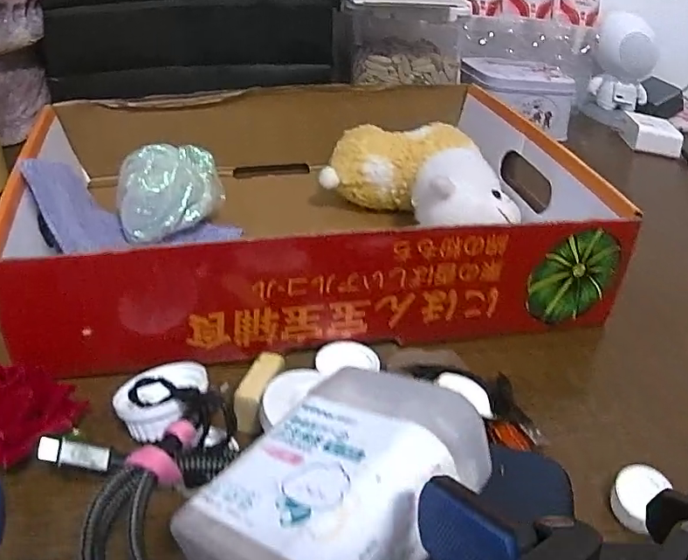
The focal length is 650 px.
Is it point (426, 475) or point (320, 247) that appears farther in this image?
point (320, 247)

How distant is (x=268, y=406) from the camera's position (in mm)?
251

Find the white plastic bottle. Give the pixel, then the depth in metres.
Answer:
[335,501], 0.166 metres

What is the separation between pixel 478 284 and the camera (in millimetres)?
316

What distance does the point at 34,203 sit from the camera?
12.89 inches

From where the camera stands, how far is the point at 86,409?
0.890ft

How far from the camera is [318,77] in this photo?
56.8 cm

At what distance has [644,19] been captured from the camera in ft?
2.33

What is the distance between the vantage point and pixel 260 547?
159 mm

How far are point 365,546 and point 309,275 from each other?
0.15 meters

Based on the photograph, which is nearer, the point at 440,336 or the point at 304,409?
the point at 304,409

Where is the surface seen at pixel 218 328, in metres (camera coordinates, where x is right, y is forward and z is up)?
(-0.057, 0.292, -0.022)

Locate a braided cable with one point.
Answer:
(126, 536)

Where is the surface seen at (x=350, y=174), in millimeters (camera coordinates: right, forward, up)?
(5, 429, 70)

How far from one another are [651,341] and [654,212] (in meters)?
0.20

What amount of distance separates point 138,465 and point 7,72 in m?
0.46

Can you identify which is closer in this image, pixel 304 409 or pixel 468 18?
pixel 304 409

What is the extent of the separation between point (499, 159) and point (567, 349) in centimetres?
17.3

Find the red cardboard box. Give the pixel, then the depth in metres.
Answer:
(300, 292), 0.292 metres

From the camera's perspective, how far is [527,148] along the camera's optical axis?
1.407ft
